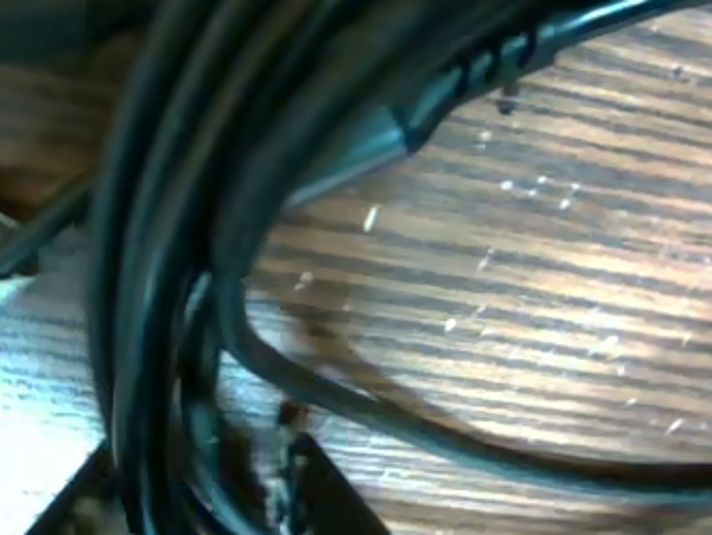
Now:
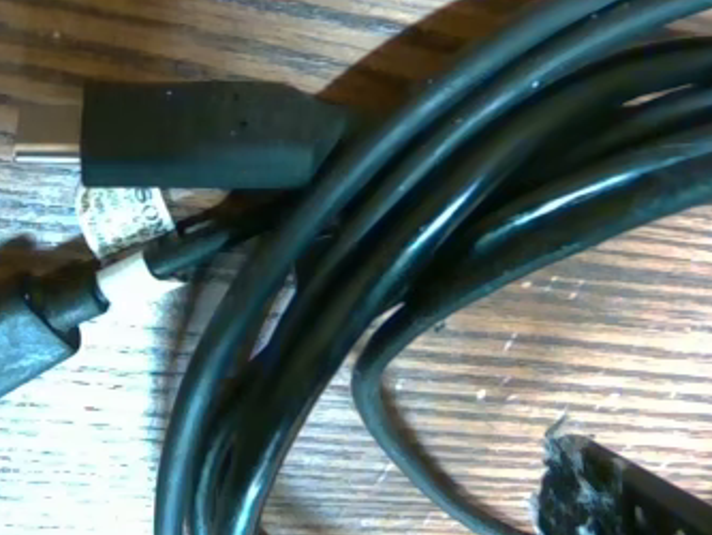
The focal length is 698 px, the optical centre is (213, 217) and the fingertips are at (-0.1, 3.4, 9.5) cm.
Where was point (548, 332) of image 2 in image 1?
[531, 250]
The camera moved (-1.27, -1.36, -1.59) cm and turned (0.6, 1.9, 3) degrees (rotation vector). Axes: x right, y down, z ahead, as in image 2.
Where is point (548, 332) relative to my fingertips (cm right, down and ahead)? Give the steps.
Match in image 1: (531, 250)
Lens distortion: small
Without the rotation = (531, 250) rotated by (-0.6, -1.9, -3) degrees = (505, 241)
Shift in y = 241 - 332 = -91 px
Pixels from centre = 241 - 217 = 24 px
Depth = (focal length * move down - pixels from centre * move ahead) / shift = (698 * (-1.36) - 24 * (-1.59)) / (-91) = (-949.28 - (-38.16)) / (-91) = -911.12 / (-91) = 10.0 cm
Right of the camera = (x - centre x) * depth / focal length = (548 - 213) * 10.0 / 698 = 4.8 cm
Down from the camera = (y - centre y) * depth / focal length = (332 - 217) * 10.0 / 698 = 1.6 cm
From the fingertips = (right, down, depth) - fingertips = (4.8, 1.6, 10.0) - (-0.1, 3.4, 9.5) = (4.9, -1.8, 0.5) cm
Would the fingertips close on that exact spot? maybe
